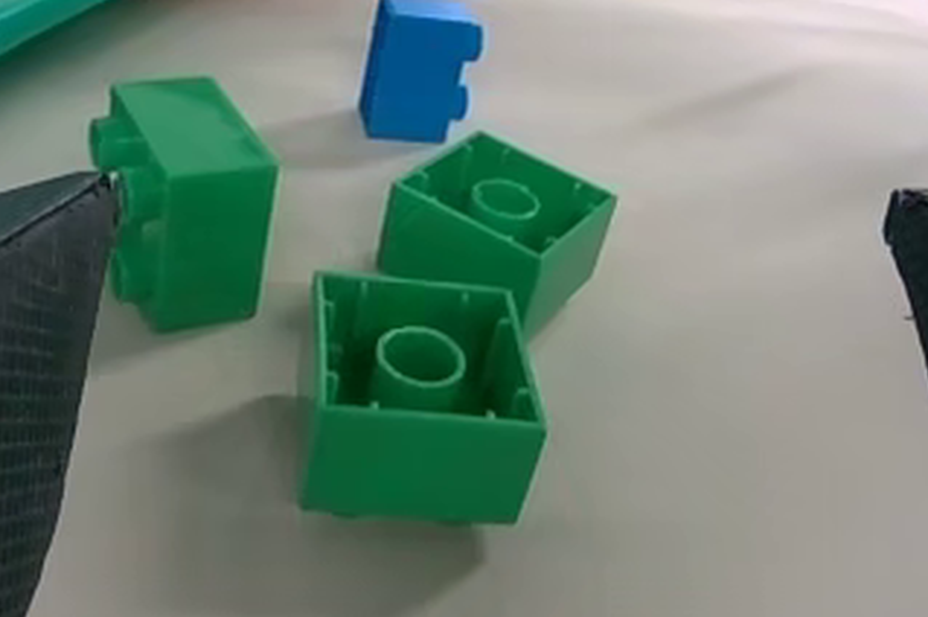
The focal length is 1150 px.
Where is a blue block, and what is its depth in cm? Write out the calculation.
Pixel: (429, 33)
Edge pixels: (367, 58), (461, 77)
Size in pixels = sqrt((461 - 367)^2 + (77 - 58)^2) = 96 px
True size ≈ 2.2 cm
Depth = focal length * true size / size in pixels = 1150 * 2.2 / 96 = 26.4 cm
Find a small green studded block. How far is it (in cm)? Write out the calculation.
Pixel: (187, 155)
Edge pixels: (172, 80), (210, 324)
Size in pixels = sqrt((210 - 172)^2 + (324 - 80)^2) = 247 px
True size ≈ 4.3 cm
Depth = focal length * true size / size in pixels = 1150 * 4.3 / 247 = 20.0 cm
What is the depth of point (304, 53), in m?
0.29
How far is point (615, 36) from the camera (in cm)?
34.3
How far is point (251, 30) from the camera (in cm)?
30.1
